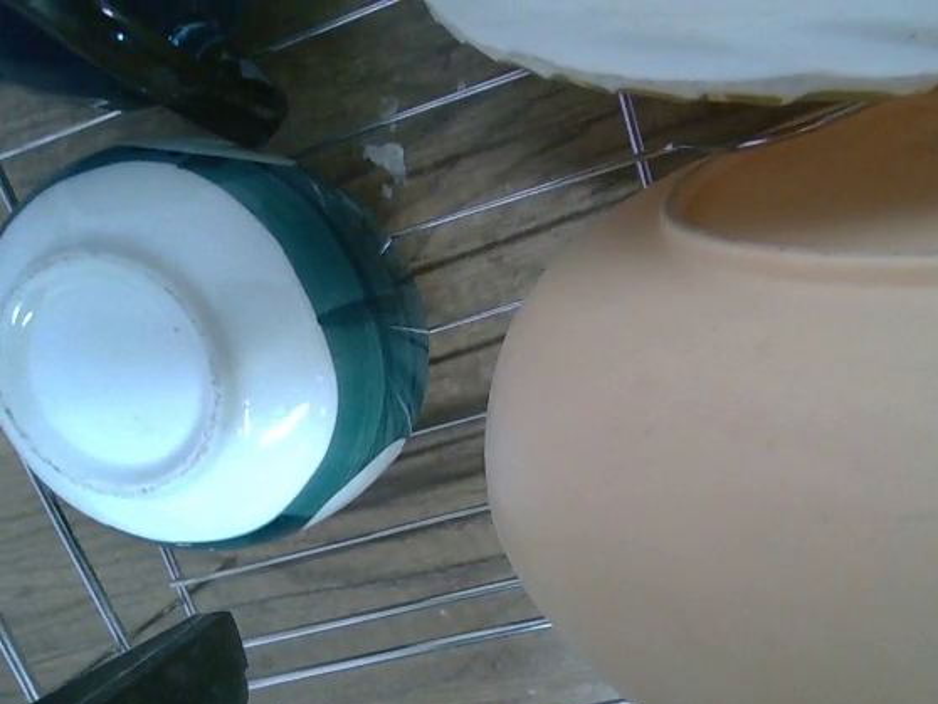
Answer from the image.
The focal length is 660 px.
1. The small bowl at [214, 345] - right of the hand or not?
Nope
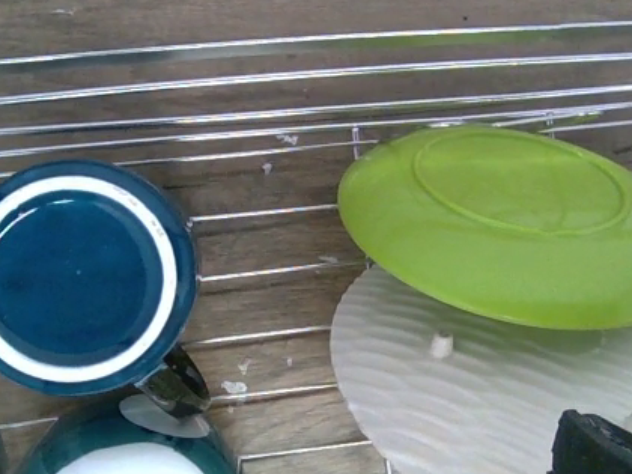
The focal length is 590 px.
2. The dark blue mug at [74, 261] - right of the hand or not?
Nope
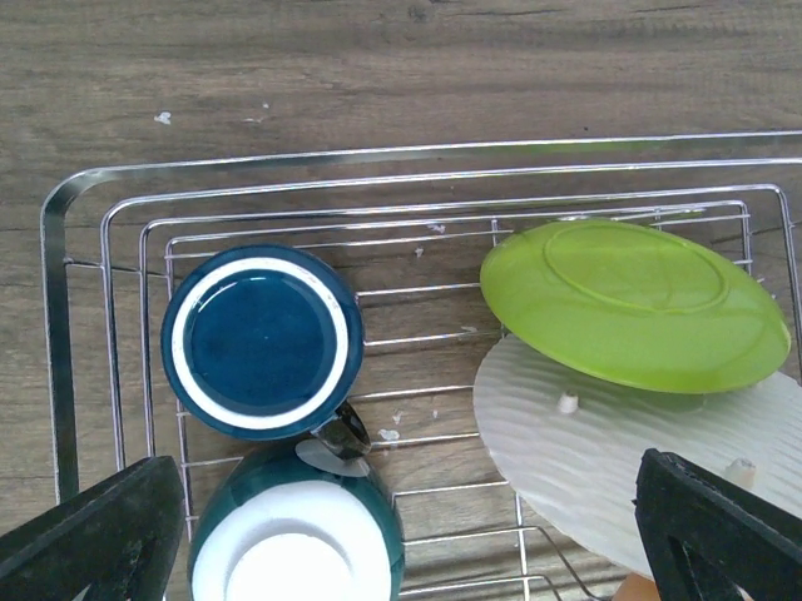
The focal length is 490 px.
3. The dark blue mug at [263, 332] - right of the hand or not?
Nope
